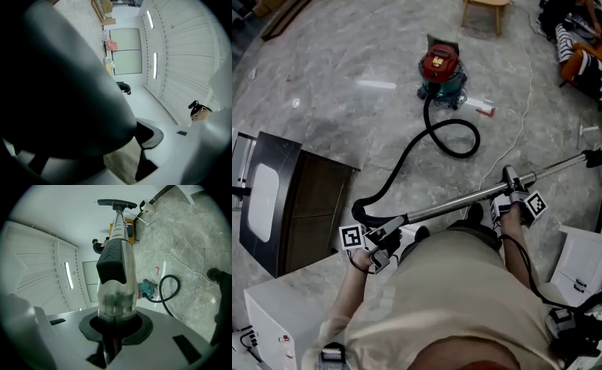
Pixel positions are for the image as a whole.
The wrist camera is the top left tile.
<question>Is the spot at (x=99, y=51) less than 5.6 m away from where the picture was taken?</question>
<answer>yes</answer>
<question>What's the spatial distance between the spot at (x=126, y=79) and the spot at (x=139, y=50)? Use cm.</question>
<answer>approximately 235.8 cm</answer>
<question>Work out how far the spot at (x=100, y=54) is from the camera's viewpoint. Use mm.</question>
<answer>approximately 2408 mm</answer>
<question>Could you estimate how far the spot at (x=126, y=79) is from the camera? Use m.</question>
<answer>approximately 4.085 m</answer>
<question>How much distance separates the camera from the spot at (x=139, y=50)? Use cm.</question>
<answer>approximately 320.7 cm</answer>
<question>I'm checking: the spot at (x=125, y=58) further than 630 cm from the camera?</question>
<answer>no</answer>
